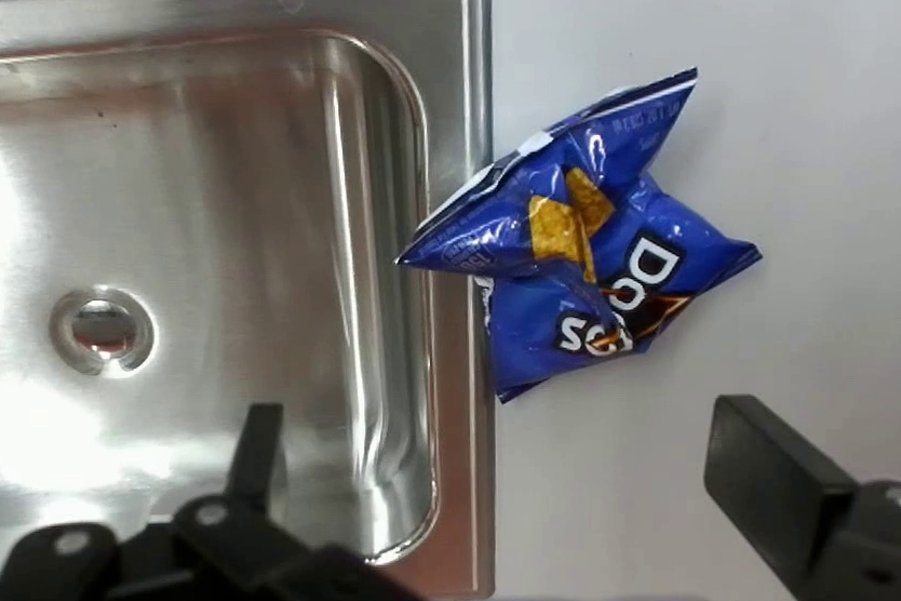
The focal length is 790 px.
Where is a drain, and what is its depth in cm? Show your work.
Pixel: (98, 323)
Endpoints: (50, 330), (152, 330)
Size in the image = 152 - 50 = 102 px
Real size ~ 6.6 cm
Distance = focal length * real size / size in the image = 790 * 6.6 / 102 = 51.1 cm
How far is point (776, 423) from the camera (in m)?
0.144
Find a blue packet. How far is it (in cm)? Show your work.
Pixel: (666, 255)
Endpoints: (492, 364), (707, 220)
Size in the image = sqrt((707 - 492)**2 + (364 - 220)**2) = 259 px
Real size ~ 11.8 cm
Distance = focal length * real size / size in the image = 790 * 11.8 / 259 = 36.0 cm
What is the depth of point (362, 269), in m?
0.483
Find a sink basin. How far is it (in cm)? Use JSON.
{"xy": [41, 199], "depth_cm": 47.6}
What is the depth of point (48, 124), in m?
0.457
